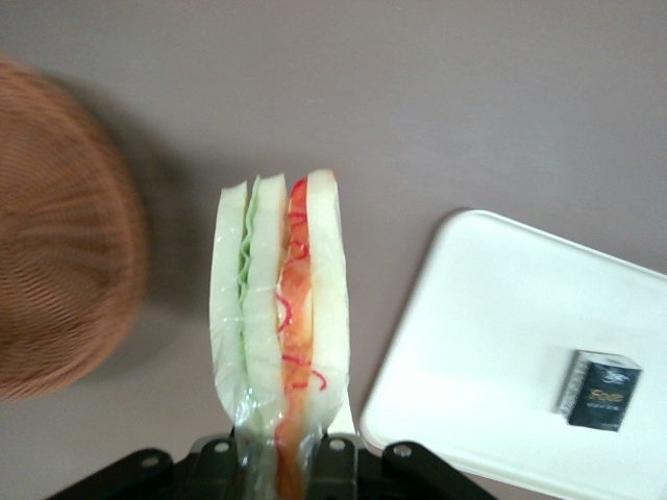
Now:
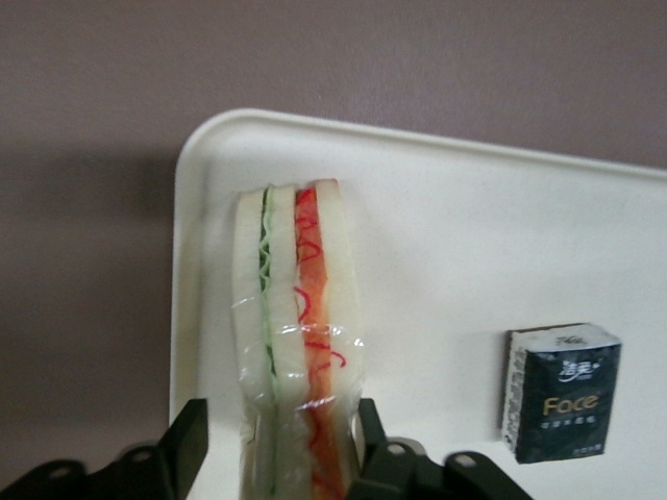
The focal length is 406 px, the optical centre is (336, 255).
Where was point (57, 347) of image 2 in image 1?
hidden
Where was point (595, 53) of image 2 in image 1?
[661, 212]
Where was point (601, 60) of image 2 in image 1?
out of view
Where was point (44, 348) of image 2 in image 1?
hidden
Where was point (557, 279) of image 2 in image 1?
[612, 327]
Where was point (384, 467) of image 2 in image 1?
on the gripper
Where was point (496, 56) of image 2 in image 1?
[608, 204]
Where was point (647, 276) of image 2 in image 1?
[665, 337]
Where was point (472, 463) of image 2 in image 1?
on the gripper
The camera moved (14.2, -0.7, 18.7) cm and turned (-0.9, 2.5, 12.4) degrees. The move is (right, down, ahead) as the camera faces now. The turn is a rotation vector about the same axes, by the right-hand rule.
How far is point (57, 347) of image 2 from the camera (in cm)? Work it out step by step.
Match in image 1: hidden, so can't triangulate
Depth ≈ 20.9 cm
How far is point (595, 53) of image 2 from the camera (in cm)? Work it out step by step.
Match in image 1: (661, 212)
Lens distortion: small
Without the rotation = (661, 212) rotated by (0.9, -2.5, -12.4) degrees = (617, 142)
Disparity in y = 142 − 53 = 89 px
Pixels from centre = 142 − 255 = -113 px
Depth = (focal length × move down − pixels from centre × move ahead) ÷ disparity = (406 × (-0.7) − (-113) × 18.7) ÷ 89 = (-284.2 − (-2113.1)) ÷ 89 = 1828.9 ÷ 89 = 20.5 cm
